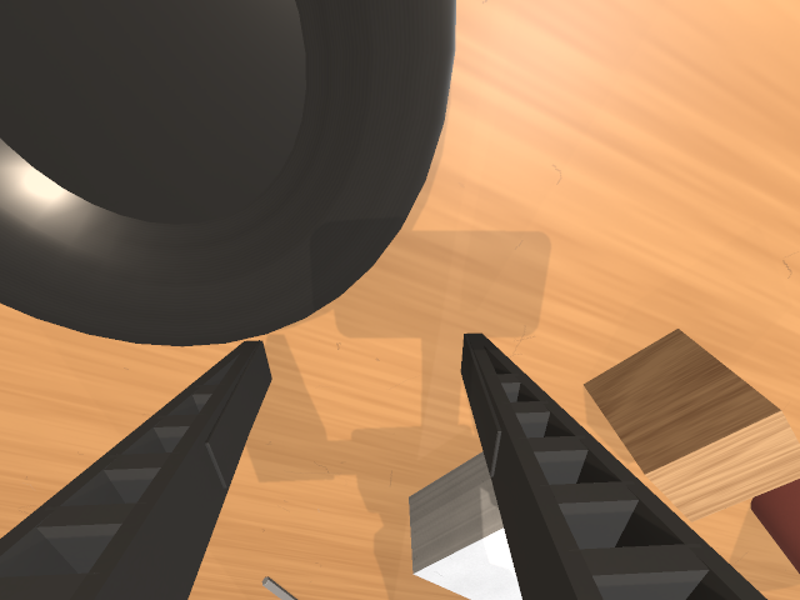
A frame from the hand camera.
Query: Quick check: fingertips to the plate located at column 209, row 156, along the approach axis, how far? Round it.
Result: 1 cm
Query: Quick check: fingertips to the surface at column 378, row 596, along the approach axis, how far? Round it.
Result: 2 cm
Query: how far to strafe and how far to raise or lower to aim at the block located at column 463, row 535
Round it.
Result: 4 cm right, 8 cm down
